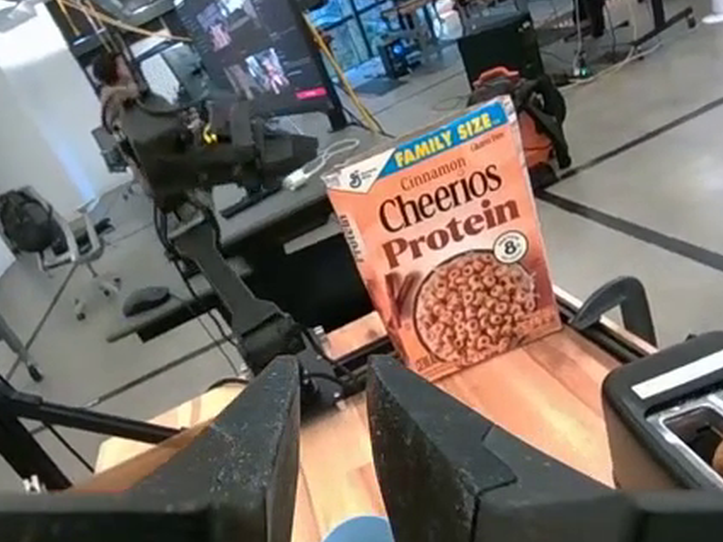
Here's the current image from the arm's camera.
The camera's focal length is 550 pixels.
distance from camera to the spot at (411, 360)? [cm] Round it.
72 cm
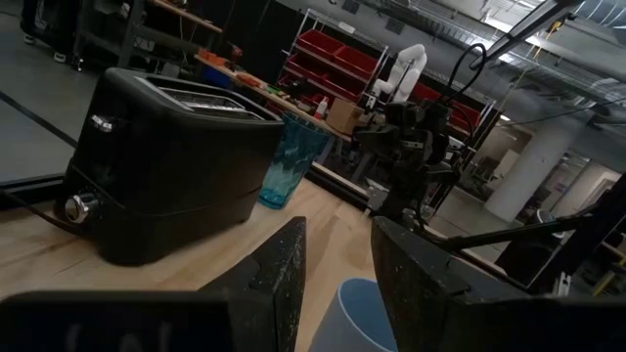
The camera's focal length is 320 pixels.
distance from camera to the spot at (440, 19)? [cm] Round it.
434 cm
